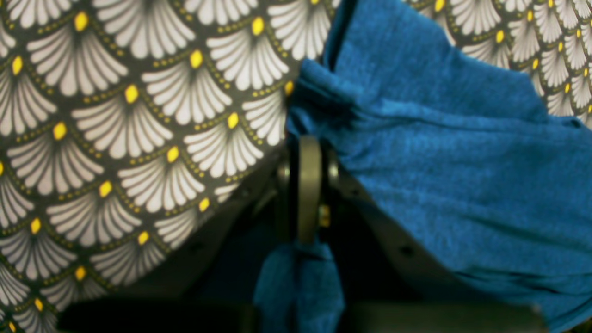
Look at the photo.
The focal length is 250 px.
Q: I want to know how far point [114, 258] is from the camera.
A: 0.109 m
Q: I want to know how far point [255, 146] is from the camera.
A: 0.113 m
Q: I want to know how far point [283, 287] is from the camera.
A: 0.127 m
